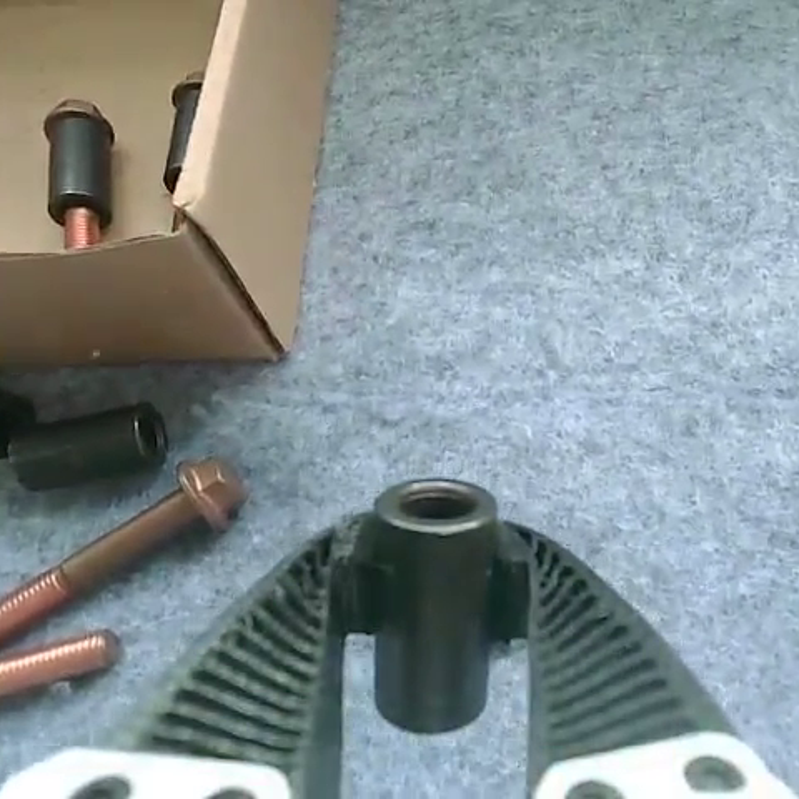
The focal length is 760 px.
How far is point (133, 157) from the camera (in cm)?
26.0
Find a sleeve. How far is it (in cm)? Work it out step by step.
Position in the image: (428, 600)
Edges: (415, 731), (431, 480)
Span in the image = sqrt((431 - 415)^2 + (731 - 480)^2) = 252 px
True span ≈ 3.7 cm
Distance from the camera = focal length * true span / span in the image = 760 * 3.7 / 252 = 11.2 cm
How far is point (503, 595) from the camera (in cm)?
11.3
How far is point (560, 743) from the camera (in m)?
0.081
